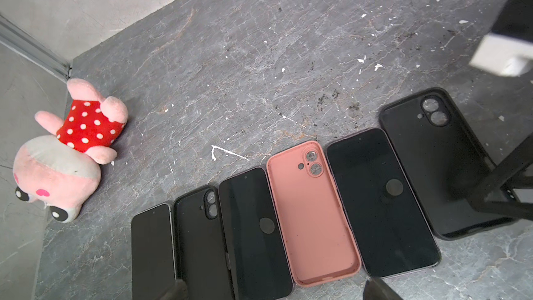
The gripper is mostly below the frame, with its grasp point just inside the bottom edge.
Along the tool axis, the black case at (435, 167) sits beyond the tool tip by 14.5 centimeters.
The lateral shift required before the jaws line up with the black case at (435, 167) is 17.5 centimeters to the right.
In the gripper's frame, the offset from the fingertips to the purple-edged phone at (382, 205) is 11.9 centimeters to the right, 4.2 centimeters down and 13.0 centimeters forward.
